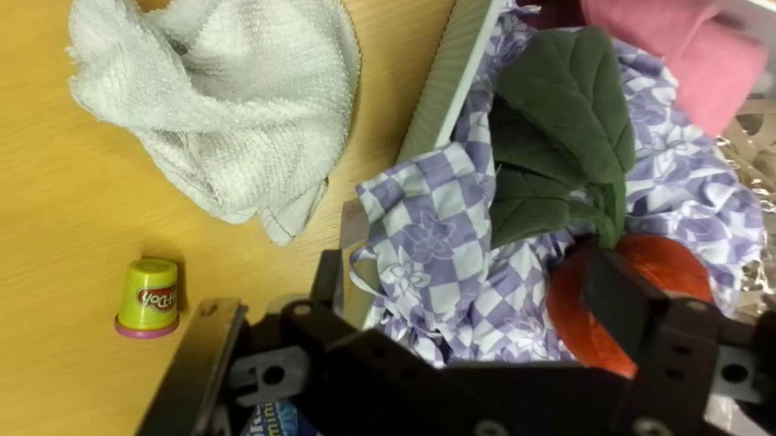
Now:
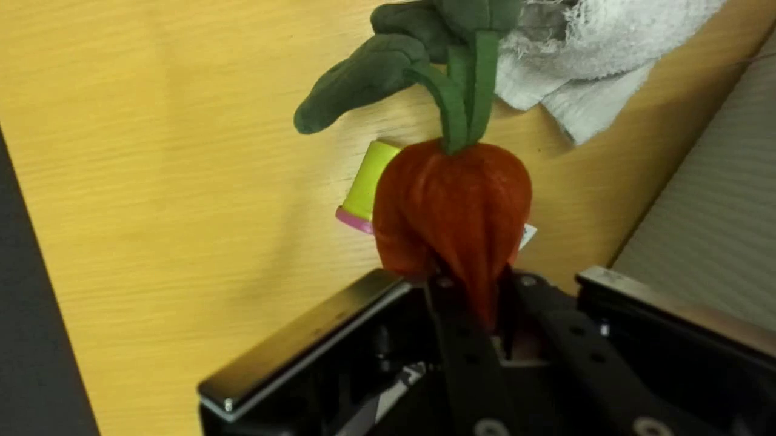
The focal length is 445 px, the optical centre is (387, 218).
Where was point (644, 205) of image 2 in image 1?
hidden
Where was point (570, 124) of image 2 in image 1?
[273, 232]
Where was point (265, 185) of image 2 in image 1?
[61, 302]
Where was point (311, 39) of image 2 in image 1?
[60, 188]
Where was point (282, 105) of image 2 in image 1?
[54, 241]
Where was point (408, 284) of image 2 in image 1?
on the gripper
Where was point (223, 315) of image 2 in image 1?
[61, 402]
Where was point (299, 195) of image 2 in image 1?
[92, 304]
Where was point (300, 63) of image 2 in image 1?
[57, 208]
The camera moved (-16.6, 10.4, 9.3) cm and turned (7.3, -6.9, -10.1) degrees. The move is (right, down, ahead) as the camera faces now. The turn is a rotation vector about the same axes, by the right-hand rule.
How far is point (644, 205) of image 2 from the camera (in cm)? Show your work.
In image 1: hidden, so can't triangulate
Estimated depth ≈ 29.9 cm
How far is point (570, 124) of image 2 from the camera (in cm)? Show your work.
In image 1: (273, 232)
Lens distortion: small
Corrected for the turn = (273, 232) rotated by (-7.3, 6.9, 10.1) degrees = (322, 273)
Shift in x = 322 - 570 = -248 px
Pixels from centre = 322 - 387 = -65 px
Depth = (focal length × move right - pixels from centre × move ahead) / shift = (445 × (-16.6) - (-65) × 9.3) / (-248) = (-7387 - (-604.5)) / (-248) = -6782.5 / (-248) = 27.3 cm
